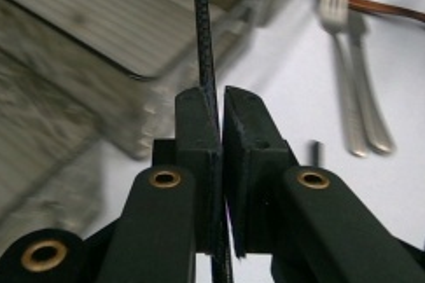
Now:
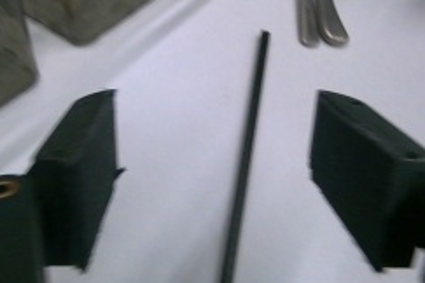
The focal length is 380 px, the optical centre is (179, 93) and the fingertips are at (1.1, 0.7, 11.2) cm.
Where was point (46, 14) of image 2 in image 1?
[113, 135]
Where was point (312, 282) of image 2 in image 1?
out of view
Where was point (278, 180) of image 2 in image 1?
out of view
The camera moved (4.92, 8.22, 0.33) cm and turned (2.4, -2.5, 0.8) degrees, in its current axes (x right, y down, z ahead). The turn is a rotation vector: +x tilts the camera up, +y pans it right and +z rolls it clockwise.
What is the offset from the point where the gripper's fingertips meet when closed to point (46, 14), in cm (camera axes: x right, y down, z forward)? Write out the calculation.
Same point in image 1: (113, 135)
Lens distortion: small
Without the rotation = (113, 135) rotated by (-2.4, 2.5, -0.8) degrees = (130, 152)
Disparity in y = 152 - 14 = 138 px
Pixels from centre = 152 - 93 = 59 px
Depth = (focal length × move down - pixels from centre × move ahead) / disparity = (380 × 8.22 - 59 × 0.33) / 138 = (3123.6 - 19.47) / 138 = 3104.13 / 138 = 22.5 cm
Right of the camera = (x - centre x) × depth / focal length = (46 - 179) × 22.5 / 380 = -7.9 cm
Down from the camera = (y - centre y) × depth / focal length = (14 - 93) × 22.5 / 380 = -4.7 cm
Offset = (right, down, depth) - fingertips = (-7.9, -4.7, 22.5) - (1.1, 0.7, 11.2) = (-9.0, -5.4, 11.3) cm
Between the fingers? no
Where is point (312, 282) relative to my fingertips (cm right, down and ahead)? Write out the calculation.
Same point in image 1: out of view, so can't triangulate
Depth ≈ 15.0 cm
Right of the camera = (x - centre x) × depth / focal length = (312 - 179) × 15.0 / 380 = 5.2 cm
Down from the camera = (y - centre y) × depth / focal length = (282 - 93) × 15.0 / 380 = 7.5 cm
Offset = (right, down, depth) - fingertips = (5.2, 7.5, 15.0) - (1.1, 0.7, 11.2) = (4.1, 6.8, 3.8) cm
Between the fingers? no
